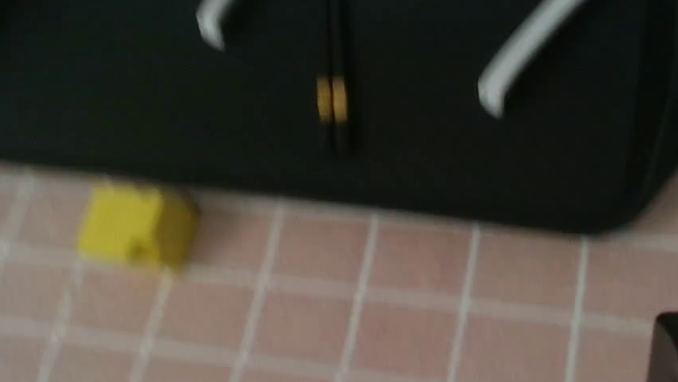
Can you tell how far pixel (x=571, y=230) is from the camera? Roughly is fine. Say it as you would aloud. Three hundred thirteen millimetres.
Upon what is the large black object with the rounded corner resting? A pinkish surface with pale grid lines
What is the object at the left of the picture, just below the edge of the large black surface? It is a yellow block with a small notch or hole in its lower edge.
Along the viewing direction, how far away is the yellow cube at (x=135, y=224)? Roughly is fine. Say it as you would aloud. Three hundred fifty-seven millimetres.
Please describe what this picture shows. The picture is a blurry view of a large black tray-like object bearing two pale curved pieces and a pair of thin dark sticks with orange-yellow bands, with a yellow block beside it on a pinkish surface marked with pale grid lines.
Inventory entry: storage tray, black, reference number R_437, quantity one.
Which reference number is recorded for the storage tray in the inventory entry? R_437
